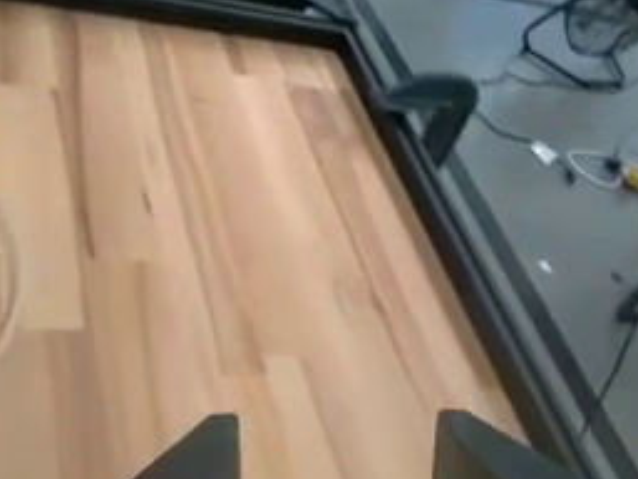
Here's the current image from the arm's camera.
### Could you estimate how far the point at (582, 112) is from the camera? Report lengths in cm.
289 cm.

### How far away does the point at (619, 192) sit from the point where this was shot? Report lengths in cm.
259 cm.

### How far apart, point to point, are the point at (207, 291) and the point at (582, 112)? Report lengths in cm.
265 cm.

